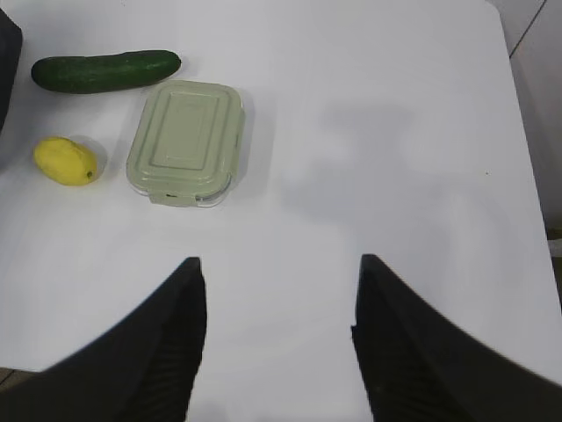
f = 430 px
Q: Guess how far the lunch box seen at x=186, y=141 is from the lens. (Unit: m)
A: It's about 0.438 meters away.
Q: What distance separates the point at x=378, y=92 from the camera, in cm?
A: Around 55.0 centimeters.
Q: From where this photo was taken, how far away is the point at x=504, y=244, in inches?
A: The depth is 17.9 inches.
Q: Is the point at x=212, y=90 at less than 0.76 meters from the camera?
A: yes
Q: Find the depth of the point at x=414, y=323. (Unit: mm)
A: The point at x=414, y=323 sits about 83 millimeters away.
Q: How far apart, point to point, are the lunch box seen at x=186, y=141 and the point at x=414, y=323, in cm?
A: Best guess: 38.4 centimeters.
